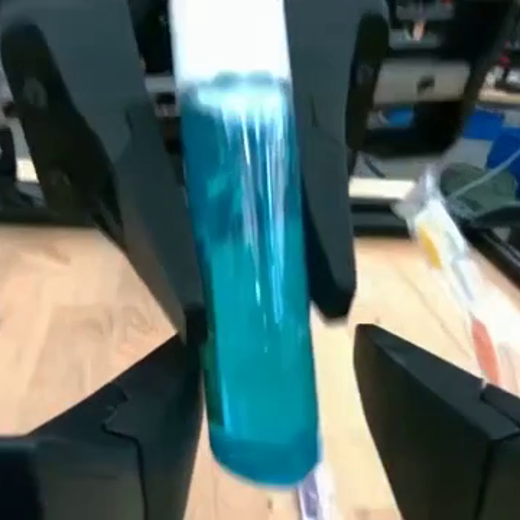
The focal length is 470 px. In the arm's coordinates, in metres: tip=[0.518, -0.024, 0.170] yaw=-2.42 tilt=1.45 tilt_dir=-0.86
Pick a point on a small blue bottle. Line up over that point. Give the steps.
Small blue bottle: pixel (234, 100)
Where the gripper would land: (279, 341)
Offset right in the picture ≈ -0.015 m
Offset up in the picture ≈ -0.003 m
Picture right, in the arm's axes = (cos(yaw), sin(yaw)) = (cos(-2.42), sin(-2.42)) = (-0.751, -0.661)
Picture up, in the arm's axes = (-sin(yaw), cos(yaw)) = (0.661, -0.751)
Move = offset right * picture right + offset up * picture up = -0.015 * (-0.751, -0.661) + (-0.003) * (0.661, -0.751) = (0.009, 0.012) m
Goal = tip + move = (0.518, -0.024) + (0.009, 0.012) = (0.527, -0.012) m
Distance to move = sqrt(0.009^2 + 0.012^2) = 0.015 m
Lined up already (within 0.02 m)? 0.015 < 0.02, so yes
